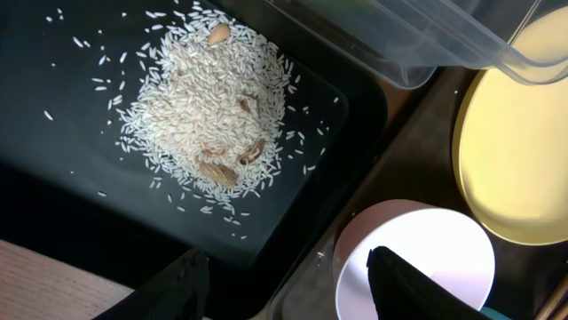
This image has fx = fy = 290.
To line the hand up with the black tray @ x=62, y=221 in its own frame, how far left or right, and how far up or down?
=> left 0.147 metres and down 0.047 metres
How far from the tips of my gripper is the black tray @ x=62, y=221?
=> 0.174 metres
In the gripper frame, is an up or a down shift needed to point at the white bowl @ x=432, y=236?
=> down
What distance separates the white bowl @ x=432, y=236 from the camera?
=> 0.226 metres
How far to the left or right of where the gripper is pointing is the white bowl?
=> right 0.116 metres
